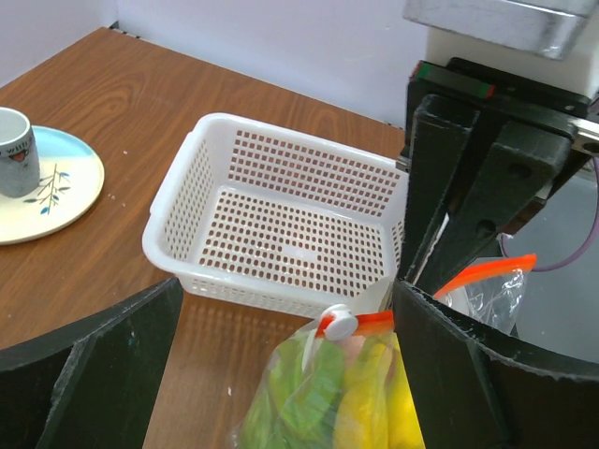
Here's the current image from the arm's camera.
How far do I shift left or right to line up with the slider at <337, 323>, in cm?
2.2 cm right
